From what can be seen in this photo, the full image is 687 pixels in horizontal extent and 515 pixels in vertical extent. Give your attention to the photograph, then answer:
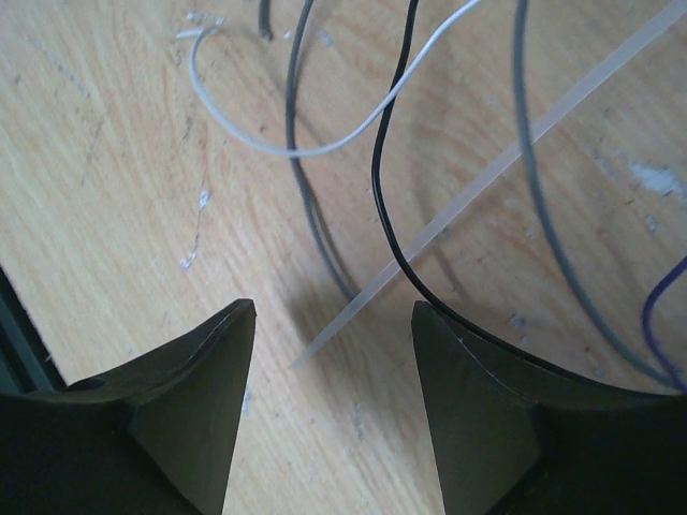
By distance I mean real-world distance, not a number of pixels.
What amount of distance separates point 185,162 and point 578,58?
0.514 feet

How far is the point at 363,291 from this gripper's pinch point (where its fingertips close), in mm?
19

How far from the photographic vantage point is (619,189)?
0.450ft

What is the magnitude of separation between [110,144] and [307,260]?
0.113 meters

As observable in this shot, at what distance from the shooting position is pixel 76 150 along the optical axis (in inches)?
7.91

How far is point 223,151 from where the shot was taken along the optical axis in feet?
0.584

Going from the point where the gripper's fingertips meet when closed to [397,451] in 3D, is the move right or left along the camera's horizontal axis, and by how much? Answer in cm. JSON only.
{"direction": "right", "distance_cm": 2.5}

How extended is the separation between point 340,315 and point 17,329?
0.169m

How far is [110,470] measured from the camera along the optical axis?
0.062m

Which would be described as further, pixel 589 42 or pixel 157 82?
pixel 157 82

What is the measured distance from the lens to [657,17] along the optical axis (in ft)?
0.440

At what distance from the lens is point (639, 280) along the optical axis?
136mm

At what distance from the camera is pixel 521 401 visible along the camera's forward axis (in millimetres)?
62

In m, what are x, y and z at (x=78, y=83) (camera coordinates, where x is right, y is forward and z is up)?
(-0.128, 0.200, 0.085)

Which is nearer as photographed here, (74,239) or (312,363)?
(312,363)

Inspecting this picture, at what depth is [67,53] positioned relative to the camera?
202 mm

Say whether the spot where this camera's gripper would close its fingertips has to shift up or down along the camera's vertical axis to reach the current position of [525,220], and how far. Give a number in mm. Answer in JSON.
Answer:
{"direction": "up", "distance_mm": 32}

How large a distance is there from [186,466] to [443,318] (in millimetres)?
75

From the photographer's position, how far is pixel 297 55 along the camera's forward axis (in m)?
0.169

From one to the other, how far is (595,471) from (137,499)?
7.1 cm

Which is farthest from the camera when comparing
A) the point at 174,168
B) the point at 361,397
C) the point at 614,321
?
the point at 174,168

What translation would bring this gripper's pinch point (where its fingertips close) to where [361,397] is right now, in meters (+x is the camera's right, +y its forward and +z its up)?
(0.012, 0.013, -0.035)

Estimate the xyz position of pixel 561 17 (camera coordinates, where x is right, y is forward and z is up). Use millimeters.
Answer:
(73, 142, 82)

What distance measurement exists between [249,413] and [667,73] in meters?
0.194

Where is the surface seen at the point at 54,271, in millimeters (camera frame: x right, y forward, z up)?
(-143, 205, -6)

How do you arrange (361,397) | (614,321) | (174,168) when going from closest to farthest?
1. (614,321)
2. (361,397)
3. (174,168)

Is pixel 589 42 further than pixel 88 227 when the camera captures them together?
No
